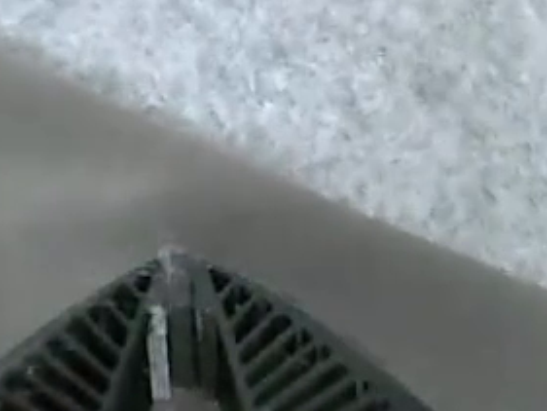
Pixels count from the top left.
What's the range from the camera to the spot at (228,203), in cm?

I'd estimate 15.1 centimetres.

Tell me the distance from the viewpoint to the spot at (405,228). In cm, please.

The spot at (405,228) sits about 16.5 centimetres away.

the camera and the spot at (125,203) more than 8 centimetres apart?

yes

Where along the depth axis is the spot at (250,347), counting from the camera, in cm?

11.2 centimetres or so.

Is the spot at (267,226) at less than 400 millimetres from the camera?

yes

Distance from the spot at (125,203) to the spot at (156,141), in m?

Looks like 0.012 metres.

